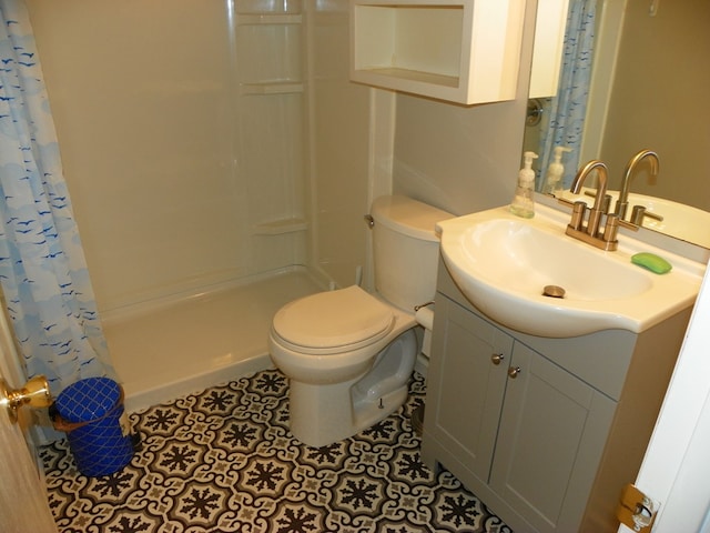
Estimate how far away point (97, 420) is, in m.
1.886
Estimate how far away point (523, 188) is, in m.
1.657
